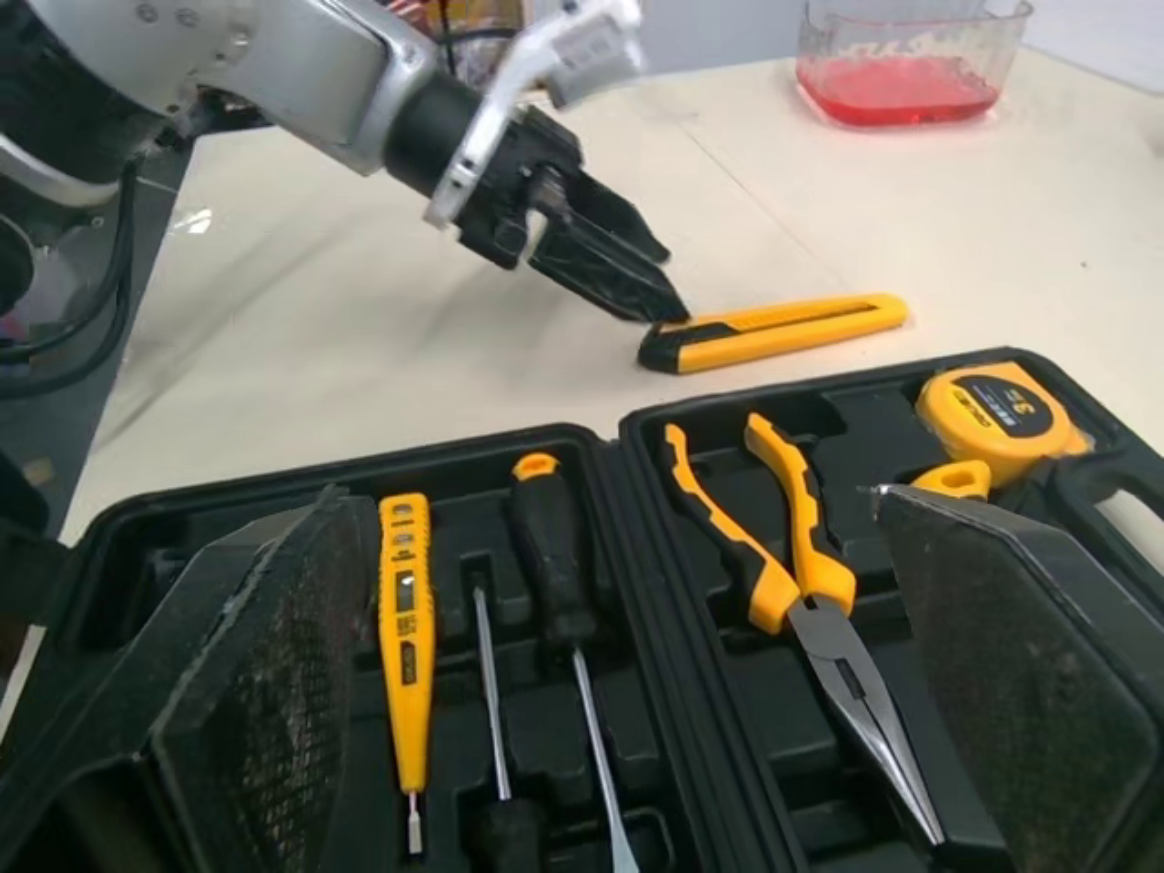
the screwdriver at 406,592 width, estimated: 1.4 cm
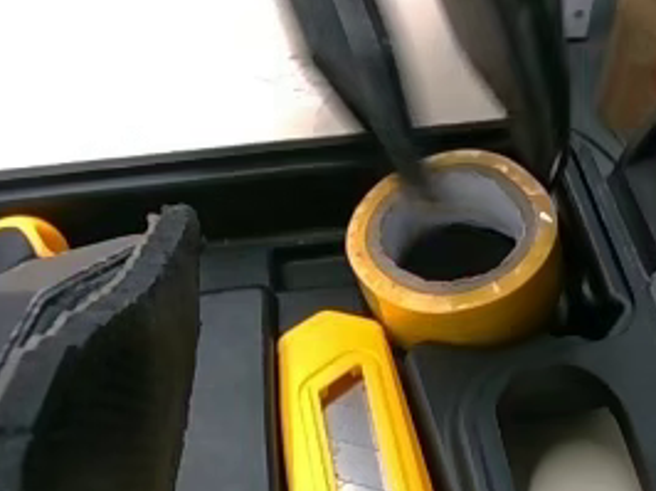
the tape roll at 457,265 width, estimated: 4.7 cm
